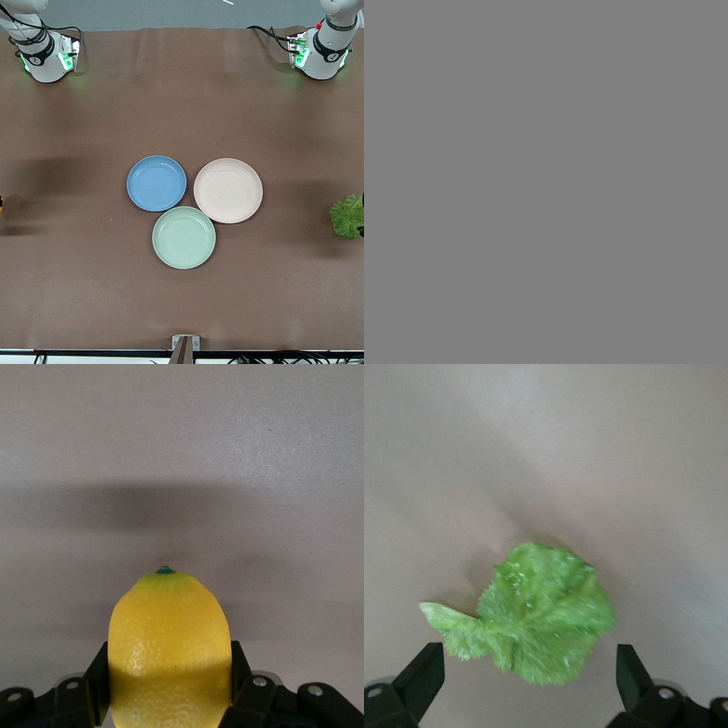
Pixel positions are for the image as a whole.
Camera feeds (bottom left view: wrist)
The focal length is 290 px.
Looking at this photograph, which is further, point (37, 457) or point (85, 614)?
point (85, 614)

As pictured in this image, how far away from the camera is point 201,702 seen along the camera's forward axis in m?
0.119

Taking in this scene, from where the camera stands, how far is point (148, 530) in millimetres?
200

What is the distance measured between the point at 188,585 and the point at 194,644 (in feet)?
0.094

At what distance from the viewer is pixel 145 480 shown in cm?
19.3

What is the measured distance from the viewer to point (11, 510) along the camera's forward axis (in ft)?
0.673

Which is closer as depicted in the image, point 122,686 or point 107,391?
point 122,686

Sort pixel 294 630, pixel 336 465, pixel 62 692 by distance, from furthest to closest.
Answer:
1. pixel 294 630
2. pixel 336 465
3. pixel 62 692

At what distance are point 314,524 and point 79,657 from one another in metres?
0.197

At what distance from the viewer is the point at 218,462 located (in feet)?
0.611

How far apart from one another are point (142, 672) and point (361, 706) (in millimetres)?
193

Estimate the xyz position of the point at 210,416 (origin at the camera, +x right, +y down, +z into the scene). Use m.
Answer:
(0.018, -0.080, 0.181)

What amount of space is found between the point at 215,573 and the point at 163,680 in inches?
3.83

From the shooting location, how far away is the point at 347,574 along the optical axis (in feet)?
0.638

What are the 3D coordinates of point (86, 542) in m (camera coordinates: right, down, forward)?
(-0.066, -0.002, 0.205)

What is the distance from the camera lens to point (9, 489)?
0.662ft

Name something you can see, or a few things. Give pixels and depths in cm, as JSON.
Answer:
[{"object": "lemon", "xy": [169, 623], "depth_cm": 12.4}]

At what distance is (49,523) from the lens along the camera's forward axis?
205 millimetres
